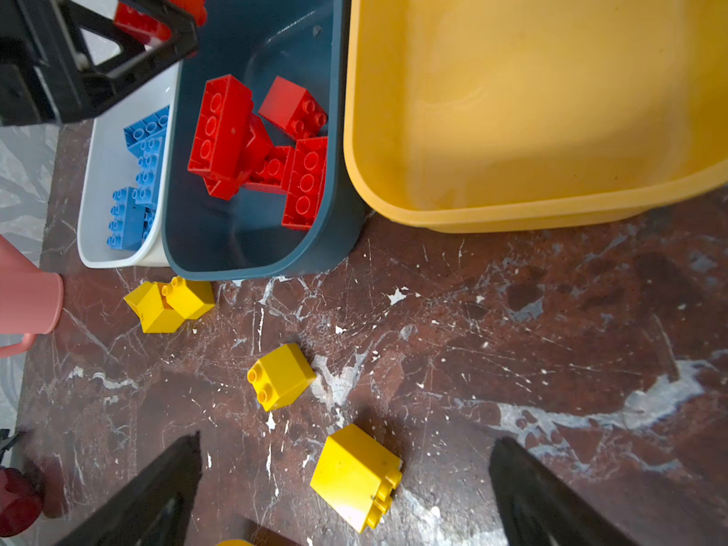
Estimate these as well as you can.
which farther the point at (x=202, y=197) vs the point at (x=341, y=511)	the point at (x=202, y=197)
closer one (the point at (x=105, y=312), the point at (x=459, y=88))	the point at (x=459, y=88)
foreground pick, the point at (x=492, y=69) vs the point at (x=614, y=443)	the point at (x=614, y=443)
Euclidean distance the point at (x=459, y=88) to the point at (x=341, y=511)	25.5 centimeters
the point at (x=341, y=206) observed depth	18.3 centimeters
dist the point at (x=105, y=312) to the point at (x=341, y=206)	40.5 centimeters
